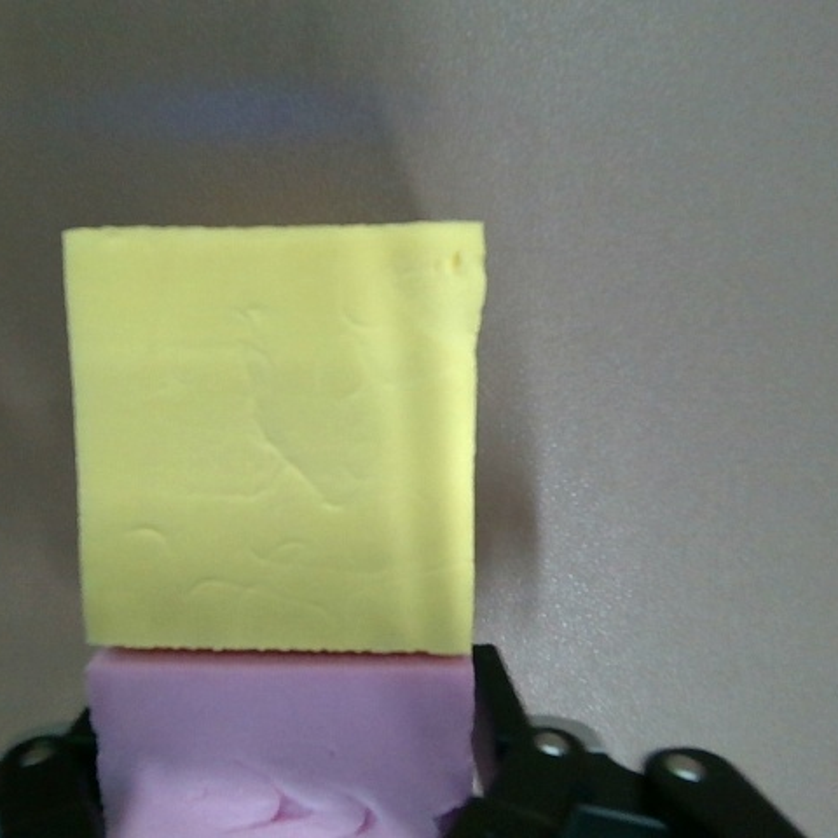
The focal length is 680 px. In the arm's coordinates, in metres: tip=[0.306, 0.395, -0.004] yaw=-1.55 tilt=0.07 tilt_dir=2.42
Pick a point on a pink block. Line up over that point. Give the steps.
Pink block: at (276, 742)
Going straight down, the gripper lands at: (316, 657)
Gap right in the picture ≈ -0.001 m
Gap up in the picture ≈ 0.018 m (measured parallel to the ground, though from here the point appears below the landing spot)
Picture right, in the arm's axes = (cos(yaw), sin(yaw)) = (cos(-1.55), sin(-1.55)) = (0.021, -1.000)
Picture up, in the arm's axes = (-sin(yaw), cos(yaw)) = (1.000, 0.021)
Move = gap right × picture right + gap up × picture up = -0.001 × (0.021, -1.000) + 0.018 × (1.000, 0.021) = (0.018, 0.001) m
Target = tip + move = (0.306, 0.395) + (0.018, 0.001) = (0.324, 0.396) m
Distance to move = √(0.018² + 0.001²) = 0.018 m
Lined up to begin with (within 0.02 m)? 0.018 < 0.02, so yes
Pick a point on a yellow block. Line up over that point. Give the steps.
Yellow block: at (273, 437)
Going straight down, the gripper lands at: (316, 657)
Gap right in the picture ≈ 0.000 m
Gap up in the picture ≈ 0.067 m
Picture right, in the arm's axes = (cos(yaw), sin(yaw)) = (cos(-1.55), sin(-1.55)) = (0.021, -1.000)
Picture up, in the arm's axes = (-sin(yaw), cos(yaw)) = (1.000, 0.021)
Move = gap right × picture right + gap up × picture up = 0.000 × (0.021, -1.000) + 0.067 × (1.000, 0.021) = (0.067, 0.001) m
Target = tip + move = (0.306, 0.395) + (0.067, 0.001) = (0.373, 0.396) m
Distance to move = √(0.067² + 0.001²) = 0.067 m
Lined up to begin with (within 0.02 m)? 0.067 ≥ 0.02, so no
